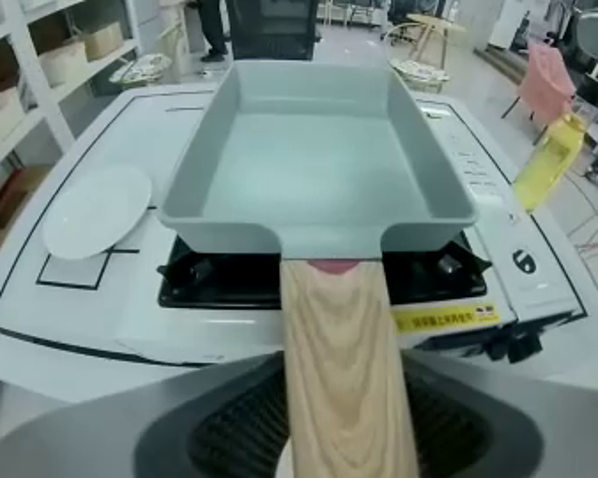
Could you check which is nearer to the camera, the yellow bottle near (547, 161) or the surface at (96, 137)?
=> yellow bottle near (547, 161)
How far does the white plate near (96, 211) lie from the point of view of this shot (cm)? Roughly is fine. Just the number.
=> 31
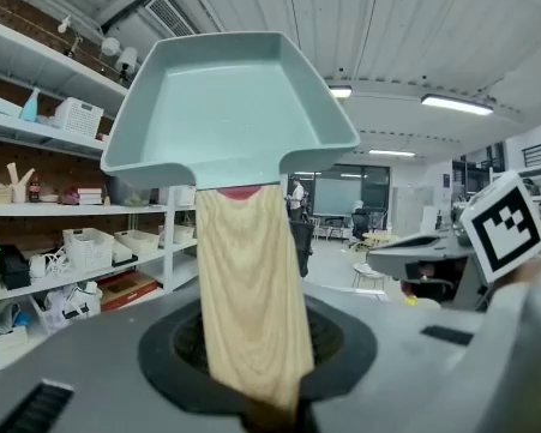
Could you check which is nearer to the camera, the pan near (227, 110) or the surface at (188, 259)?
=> pan near (227, 110)
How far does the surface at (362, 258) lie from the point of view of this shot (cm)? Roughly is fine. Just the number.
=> 407
